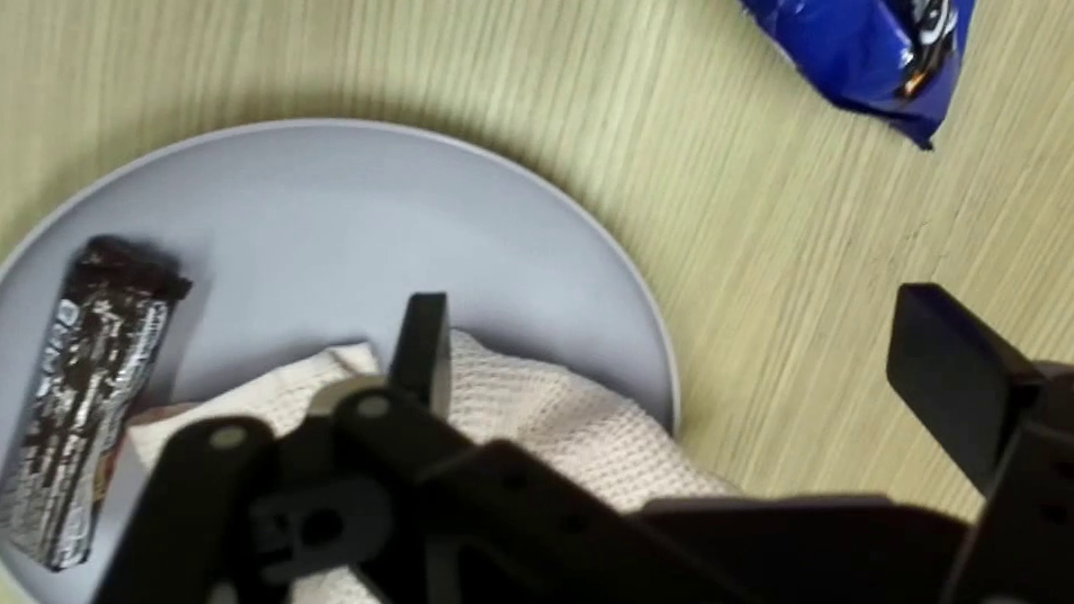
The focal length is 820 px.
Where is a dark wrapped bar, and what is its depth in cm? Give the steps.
Position in the image: (87, 395)
Endpoints: (24, 554), (142, 245)
Size in the image = √((142 - 24)² + (554 - 245)²) = 331 px
Physical size ≈ 11.7 cm
Distance = focal length × physical size / size in the image = 820 × 11.7 / 331 = 29.0 cm
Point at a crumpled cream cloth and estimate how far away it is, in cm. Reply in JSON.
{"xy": [567, 413], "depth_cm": 30.8}
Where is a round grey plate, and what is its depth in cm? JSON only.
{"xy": [296, 192], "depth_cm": 28.0}
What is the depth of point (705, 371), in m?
0.343
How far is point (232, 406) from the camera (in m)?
0.291
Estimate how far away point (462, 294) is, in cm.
30.7
